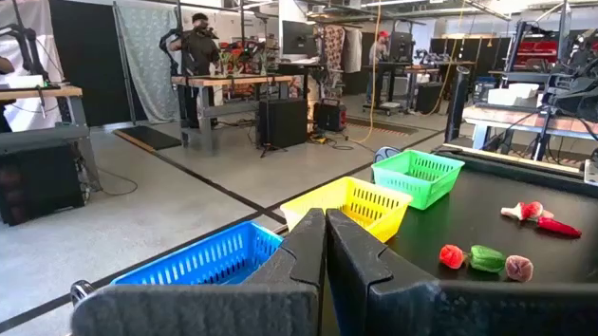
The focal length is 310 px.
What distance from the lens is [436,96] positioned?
502.6 centimetres

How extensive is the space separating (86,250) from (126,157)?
1.856 meters

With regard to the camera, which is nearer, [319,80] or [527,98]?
[527,98]

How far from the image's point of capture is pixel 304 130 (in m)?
4.045

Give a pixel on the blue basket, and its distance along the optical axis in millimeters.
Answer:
(197, 261), 313 millimeters

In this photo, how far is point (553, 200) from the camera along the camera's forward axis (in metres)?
0.540

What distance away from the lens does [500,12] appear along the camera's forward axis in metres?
4.245

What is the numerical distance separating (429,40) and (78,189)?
16.746 feet

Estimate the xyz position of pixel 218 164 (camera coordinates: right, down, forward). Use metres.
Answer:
(-0.844, -0.034, 3.242)

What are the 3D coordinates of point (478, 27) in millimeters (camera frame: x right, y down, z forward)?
(2662, -2085, 4520)

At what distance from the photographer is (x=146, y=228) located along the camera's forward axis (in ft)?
6.684

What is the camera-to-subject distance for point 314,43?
4294 mm

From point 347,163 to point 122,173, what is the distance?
2.256 metres

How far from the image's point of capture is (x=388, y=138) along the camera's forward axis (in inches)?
165.51

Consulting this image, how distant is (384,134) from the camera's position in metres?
4.346

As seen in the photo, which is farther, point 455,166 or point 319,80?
point 319,80

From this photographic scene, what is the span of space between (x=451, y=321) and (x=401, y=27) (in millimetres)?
5766

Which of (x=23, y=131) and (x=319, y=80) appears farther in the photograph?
(x=319, y=80)
